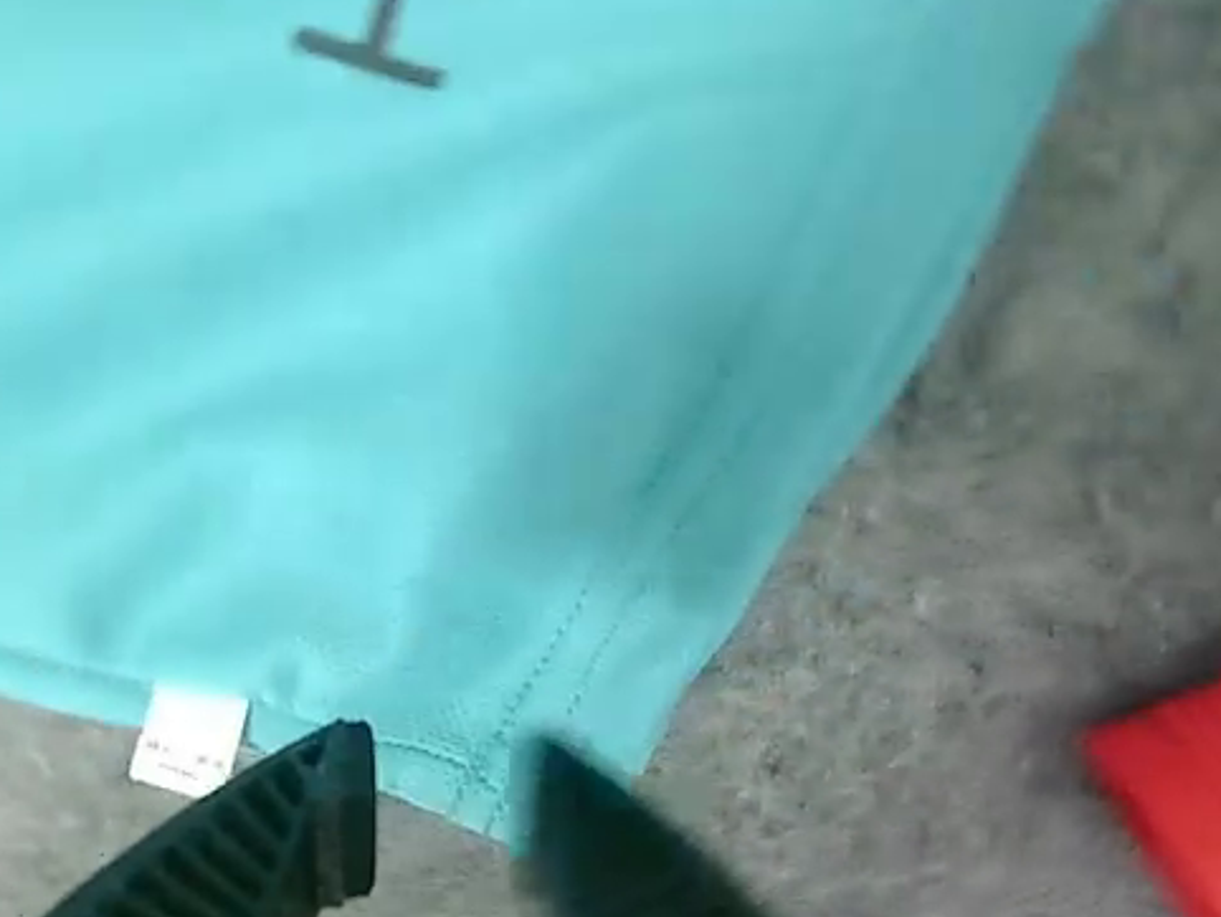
- width across the small white tag: 0.6 in.
- nearest pick (the small white tag, the teal shirt): The teal shirt.
